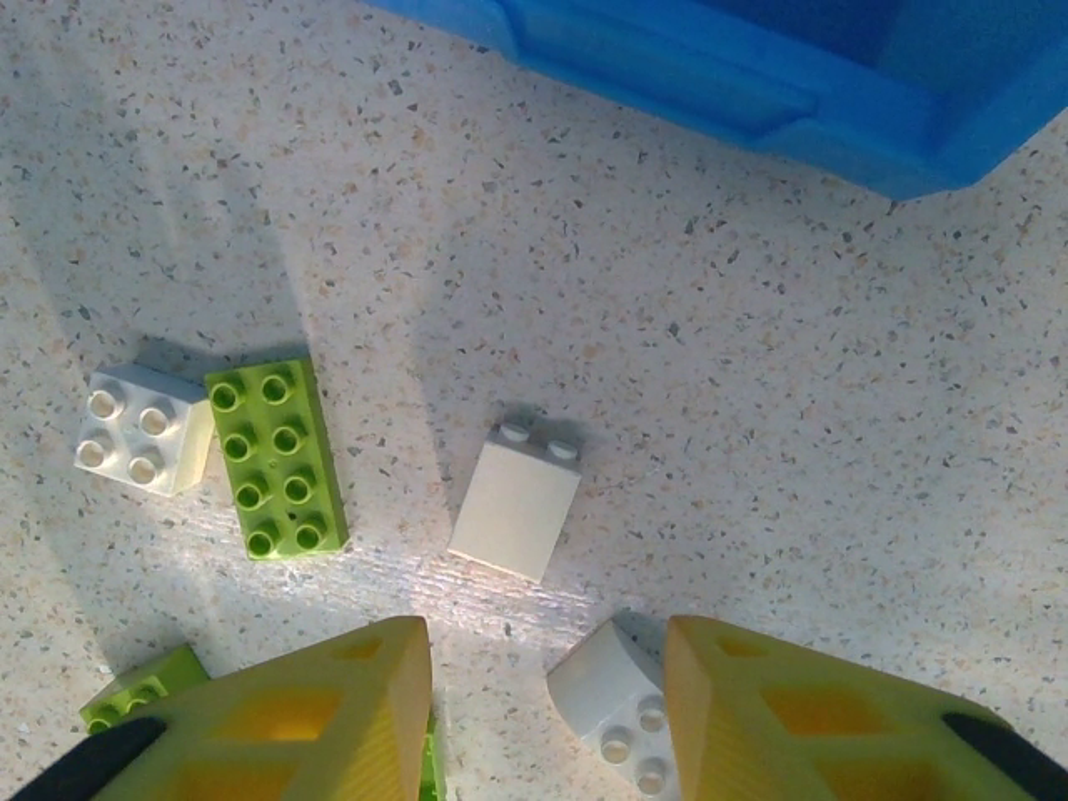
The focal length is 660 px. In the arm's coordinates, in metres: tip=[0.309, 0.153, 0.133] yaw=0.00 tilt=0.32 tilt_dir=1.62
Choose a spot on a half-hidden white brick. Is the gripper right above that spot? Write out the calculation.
Half-hidden white brick: at (521, 493)
Where the gripper would land: (550, 472)
Gap right in the image ≈ -0.009 m
Gap up in the image ≈ -0.007 m
Image right, in the arm's axes = (cos(yaw), sin(yaw)) = (cos(0.00), sin(0.00)) = (1.000, 0.000)
Image up, in the arm's axes = (-sin(yaw), cos(yaw)) = (0.000, 1.000)
Move = gap right × image right + gap up × image up = -0.009 × (1.000, 0.000) + (-0.007) × (0.000, 1.000) = (-0.009, -0.007) m
New position = tip + move = (0.309, 0.153) + (-0.009, -0.007) = (0.300, 0.146) m
Distance to move = √((-0.009)² + (-0.007)²) = 0.011 m
Lined up (within 0.02 m)? 0.011 < 0.02, so yes
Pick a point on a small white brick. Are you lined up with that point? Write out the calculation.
Small white brick: at (146, 426)
Where the gripper would land: (550, 472)
Gap right in the image ≈ -0.120 m
Gap up in the image ≈ 0.016 m
Image right, in the arm's axes = (cos(yaw), sin(yaw)) = (cos(0.00), sin(0.00)) = (1.000, 0.000)
Image up, in the arm's axes = (-sin(yaw), cos(yaw)) = (0.000, 1.000)
Move = gap right × image right + gap up × image up = -0.120 × (1.000, 0.000) + 0.016 × (0.000, 1.000) = (-0.120, 0.016) m
New position = tip + move = (0.309, 0.153) + (-0.120, 0.016) = (0.189, 0.169) m
Distance to move = √((-0.120)² + 0.016²) = 0.121 m
Lined up (within 0.02 m)? 0.121 ≥ 0.02, so no
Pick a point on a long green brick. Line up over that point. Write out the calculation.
Long green brick: at (264, 404)
Where the gripper would land: (550, 472)
Gap right in the image ≈ -0.089 m
Gap up in the image ≈ 0.021 m
Image right, in the arm's axes = (cos(yaw), sin(yaw)) = (cos(0.00), sin(0.00)) = (1.000, 0.000)
Image up, in the arm's axes = (-sin(yaw), cos(yaw)) = (0.000, 1.000)
Move = gap right × image right + gap up × image up = -0.089 × (1.000, 0.000) + 0.021 × (0.000, 1.000) = (-0.089, 0.021) m
New position = tip + move = (0.309, 0.153) + (-0.089, 0.021) = (0.220, 0.174) m
Distance to move = √((-0.089)² + 0.021²) = 0.091 m
Lined up to begin with (within 0.02 m)? 0.091 ≥ 0.02, so no
